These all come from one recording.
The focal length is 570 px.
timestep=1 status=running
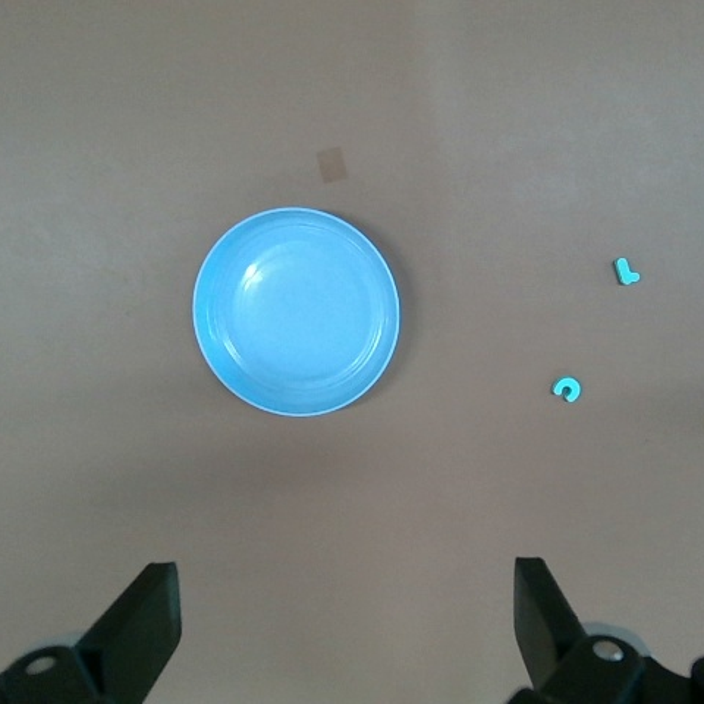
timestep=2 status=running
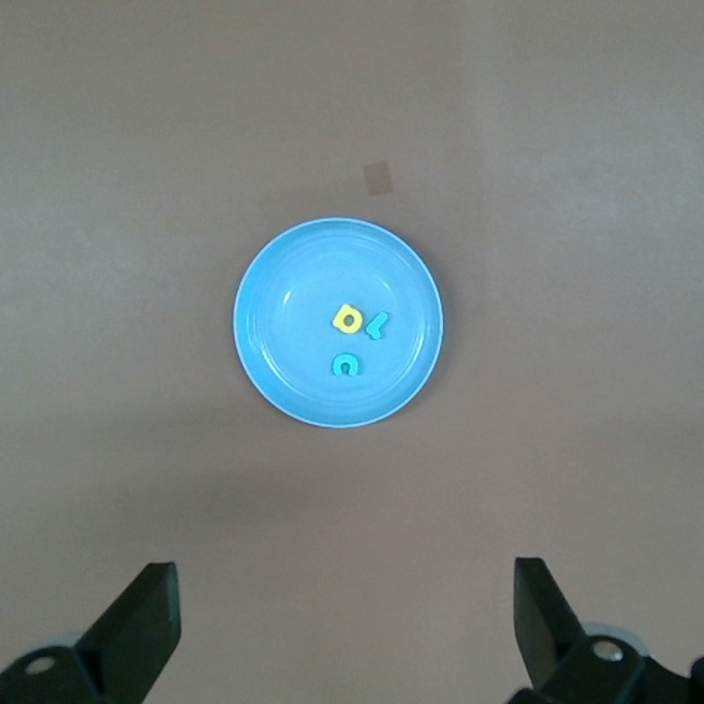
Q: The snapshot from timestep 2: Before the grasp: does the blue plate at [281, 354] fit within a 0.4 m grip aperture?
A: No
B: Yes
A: B
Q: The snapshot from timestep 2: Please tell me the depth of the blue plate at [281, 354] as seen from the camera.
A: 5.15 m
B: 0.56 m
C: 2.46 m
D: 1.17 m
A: B
